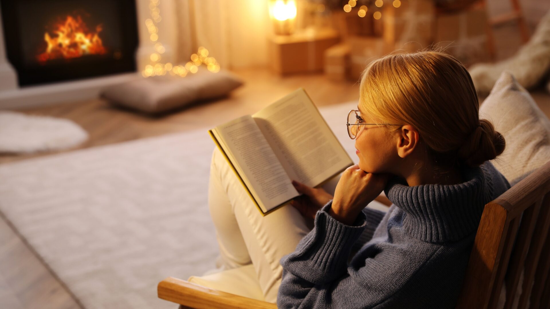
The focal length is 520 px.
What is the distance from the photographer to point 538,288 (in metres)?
1.06

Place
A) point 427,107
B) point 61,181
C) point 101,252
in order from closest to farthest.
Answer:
point 427,107 < point 101,252 < point 61,181

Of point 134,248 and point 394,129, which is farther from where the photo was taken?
point 134,248

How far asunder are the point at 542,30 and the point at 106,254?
285 cm

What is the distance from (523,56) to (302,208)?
2.36 metres

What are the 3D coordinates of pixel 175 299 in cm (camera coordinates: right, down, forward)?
(-21, 31, 111)

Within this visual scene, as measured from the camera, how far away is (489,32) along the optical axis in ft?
14.3

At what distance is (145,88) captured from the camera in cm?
358

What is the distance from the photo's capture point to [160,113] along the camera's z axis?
361 cm

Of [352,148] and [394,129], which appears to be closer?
[394,129]

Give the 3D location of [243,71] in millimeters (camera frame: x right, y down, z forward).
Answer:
(-288, -765, 4750)

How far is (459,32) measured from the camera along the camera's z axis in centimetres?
398

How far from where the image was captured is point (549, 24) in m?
3.18

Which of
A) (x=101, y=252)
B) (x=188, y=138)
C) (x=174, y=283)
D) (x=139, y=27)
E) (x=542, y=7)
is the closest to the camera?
(x=174, y=283)

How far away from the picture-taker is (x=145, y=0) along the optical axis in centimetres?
406

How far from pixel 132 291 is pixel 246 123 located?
84 centimetres

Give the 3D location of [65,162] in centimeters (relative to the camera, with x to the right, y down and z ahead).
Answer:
(-115, 4, 283)

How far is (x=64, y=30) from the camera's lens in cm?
386

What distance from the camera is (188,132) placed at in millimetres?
3238

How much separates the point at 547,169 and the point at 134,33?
12.4 feet

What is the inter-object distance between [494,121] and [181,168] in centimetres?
183

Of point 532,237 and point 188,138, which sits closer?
point 532,237

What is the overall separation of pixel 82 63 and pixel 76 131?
0.97 metres
